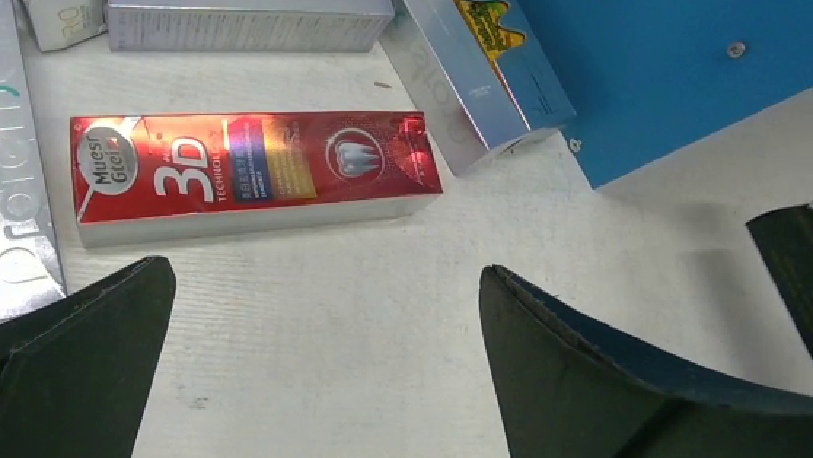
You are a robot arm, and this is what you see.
For a grab at the centre of this view, which way should the robot correct to get the red-and-silver box at <158, 177>, right or left?
left

A puck slides from the silver toothpaste box at <2, 247> horizontally toward the right border of the image. Will it go over the image's central vertical line?
yes

